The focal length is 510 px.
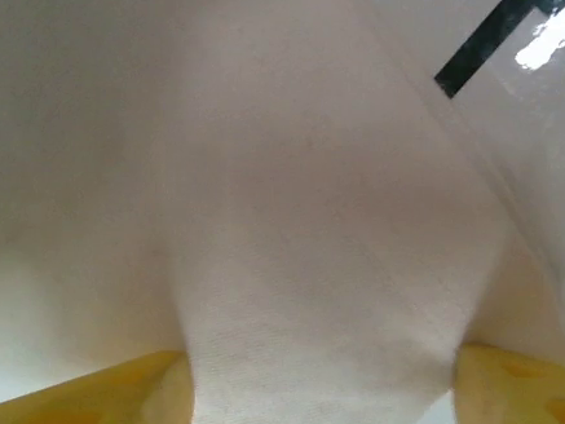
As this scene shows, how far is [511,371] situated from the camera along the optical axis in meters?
0.078

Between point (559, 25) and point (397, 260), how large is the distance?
0.042m

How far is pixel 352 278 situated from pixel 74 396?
0.045 meters

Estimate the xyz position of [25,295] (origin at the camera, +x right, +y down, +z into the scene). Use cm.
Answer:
(-4.4, 1.4, 9.0)

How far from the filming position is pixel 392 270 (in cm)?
8.4

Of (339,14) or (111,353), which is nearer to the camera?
(339,14)

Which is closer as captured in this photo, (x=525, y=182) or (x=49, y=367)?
(x=525, y=182)

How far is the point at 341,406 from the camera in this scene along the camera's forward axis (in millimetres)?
95

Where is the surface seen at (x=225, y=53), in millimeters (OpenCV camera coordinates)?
(-8, -21, 68)

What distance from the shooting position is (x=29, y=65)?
0.072m

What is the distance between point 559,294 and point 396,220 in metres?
0.032

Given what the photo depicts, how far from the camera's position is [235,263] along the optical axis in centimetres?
8.4

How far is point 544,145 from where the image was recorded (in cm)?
7.1

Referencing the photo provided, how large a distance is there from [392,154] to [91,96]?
44mm

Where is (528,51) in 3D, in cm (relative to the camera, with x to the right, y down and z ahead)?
(3.3, -2.1, 6.5)

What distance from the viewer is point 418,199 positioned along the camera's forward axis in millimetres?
77

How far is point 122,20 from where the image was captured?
0.068m

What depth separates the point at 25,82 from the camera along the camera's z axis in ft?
0.240

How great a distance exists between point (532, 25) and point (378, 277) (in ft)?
0.146

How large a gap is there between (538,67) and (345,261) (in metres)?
0.040
